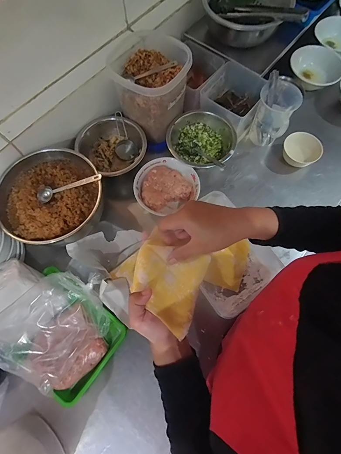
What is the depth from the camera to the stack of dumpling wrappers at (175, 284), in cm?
34.9
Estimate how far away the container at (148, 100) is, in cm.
59.2
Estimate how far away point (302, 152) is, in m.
0.594
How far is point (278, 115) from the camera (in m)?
0.565
